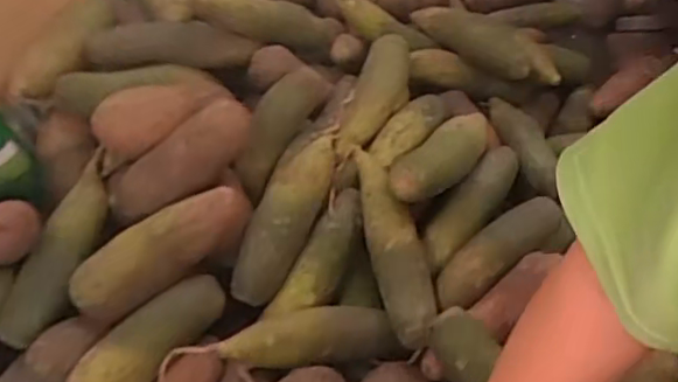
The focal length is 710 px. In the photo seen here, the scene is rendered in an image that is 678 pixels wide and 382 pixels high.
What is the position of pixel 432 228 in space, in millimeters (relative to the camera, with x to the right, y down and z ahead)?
(109, 43, 809)

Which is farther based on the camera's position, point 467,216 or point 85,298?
point 467,216

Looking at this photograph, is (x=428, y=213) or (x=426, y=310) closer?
(x=426, y=310)

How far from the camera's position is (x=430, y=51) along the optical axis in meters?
0.973

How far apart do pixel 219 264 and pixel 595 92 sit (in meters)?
0.592

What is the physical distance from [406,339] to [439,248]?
0.437ft

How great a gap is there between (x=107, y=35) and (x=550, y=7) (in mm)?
763

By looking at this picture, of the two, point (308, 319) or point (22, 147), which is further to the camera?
point (22, 147)

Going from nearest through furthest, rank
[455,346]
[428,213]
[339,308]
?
[455,346], [339,308], [428,213]

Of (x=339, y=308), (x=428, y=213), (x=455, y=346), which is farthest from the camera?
(x=428, y=213)

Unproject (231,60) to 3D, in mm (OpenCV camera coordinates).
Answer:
(-134, -170, 942)

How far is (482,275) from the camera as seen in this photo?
749 millimetres

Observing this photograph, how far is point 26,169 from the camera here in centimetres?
86.6

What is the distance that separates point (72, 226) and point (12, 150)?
0.352ft

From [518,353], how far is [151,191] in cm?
47.1

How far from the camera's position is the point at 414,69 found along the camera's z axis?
0.973 m

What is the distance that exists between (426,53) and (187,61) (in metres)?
0.313

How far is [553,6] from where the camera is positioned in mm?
1243

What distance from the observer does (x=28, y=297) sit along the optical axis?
80.3 centimetres

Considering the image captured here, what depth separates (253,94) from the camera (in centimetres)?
98.2

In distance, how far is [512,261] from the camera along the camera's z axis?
75.3 centimetres

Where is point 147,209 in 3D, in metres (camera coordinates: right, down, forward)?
(-0.193, 0.017, 0.790)

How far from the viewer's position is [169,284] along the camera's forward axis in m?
0.751
